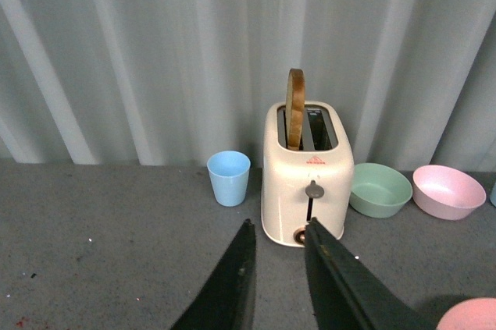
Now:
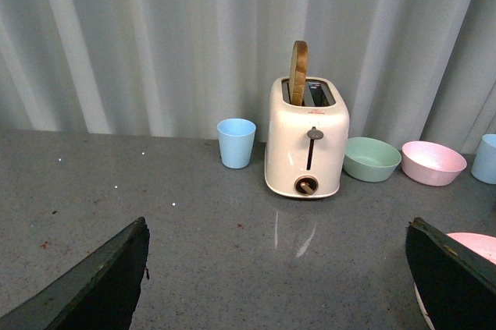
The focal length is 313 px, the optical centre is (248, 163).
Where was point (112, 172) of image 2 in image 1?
[97, 217]
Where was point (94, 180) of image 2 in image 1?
[78, 229]
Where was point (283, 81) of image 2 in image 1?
[278, 109]
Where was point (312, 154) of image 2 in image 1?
[311, 207]
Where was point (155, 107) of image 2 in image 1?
[141, 137]
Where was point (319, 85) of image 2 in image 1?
[320, 111]
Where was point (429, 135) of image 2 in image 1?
[442, 152]
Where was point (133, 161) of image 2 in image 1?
[120, 201]
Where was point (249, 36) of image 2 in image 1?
[239, 58]
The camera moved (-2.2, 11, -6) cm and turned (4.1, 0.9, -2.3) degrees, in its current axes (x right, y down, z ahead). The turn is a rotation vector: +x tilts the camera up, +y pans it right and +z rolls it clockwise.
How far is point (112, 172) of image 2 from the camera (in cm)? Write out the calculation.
Same point in image 1: (97, 217)
Lens distortion: small
Corrected for the turn = (97, 217) rotated by (-4.1, -0.9, 2.3) degrees = (86, 235)
Shift in y = 235 − 172 = 63 px
Pixels from centre = 235 − 163 = 72 px
Depth = (focal length × move down − pixels from centre × move ahead) ÷ shift = (313 × 11 − 72 × (-6)) ÷ 63 = (3443 − (-432)) ÷ 63 = 3875 ÷ 63 = 61.5 cm
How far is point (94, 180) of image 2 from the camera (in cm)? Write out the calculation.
Same point in image 1: (78, 229)
Lens distortion: small
Corrected for the turn = (78, 229) rotated by (-4.1, -0.9, 2.3) degrees = (66, 246)
Shift in y = 246 − 180 = 66 px
Pixels from centre = 246 − 163 = 83 px
Depth = (focal length × move down − pixels from centre × move ahead) ÷ shift = (313 × 11 − 83 × (-6)) ÷ 66 = (3443 − (-498)) ÷ 66 = 3941 ÷ 66 = 59.7 cm
